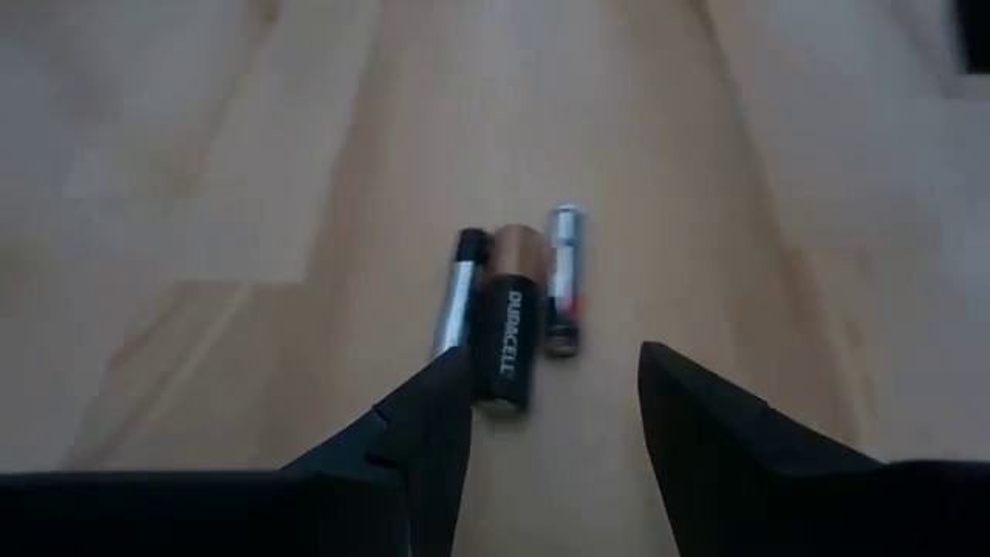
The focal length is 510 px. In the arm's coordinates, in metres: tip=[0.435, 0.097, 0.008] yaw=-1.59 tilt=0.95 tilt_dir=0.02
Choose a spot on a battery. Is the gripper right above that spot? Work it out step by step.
Battery: at (565, 226)
Spot straight below the gripper: (547, 394)
Offset right in the picture ≈ 0.007 m
Offset up in the picture ≈ 0.047 m
Picture right, in the arm's axes = (cos(yaw), sin(yaw)) = (cos(-1.59), sin(-1.59)) = (-0.019, -1.000)
Picture up, in the arm's axes = (-sin(yaw), cos(yaw)) = (1.000, -0.019)
Move = offset right * picture right + offset up * picture up = 0.007 * (-0.019, -1.000) + 0.047 * (1.000, -0.019) = (0.047, -0.008) m
New position = tip + move = (0.435, 0.097) + (0.047, -0.008) = (0.482, 0.089) m
Length of the move = sqrt(0.047^2 + (-0.008)^2) = 0.048 m
Lined up (within 0.02 m)? 0.048 >= 0.02, so no
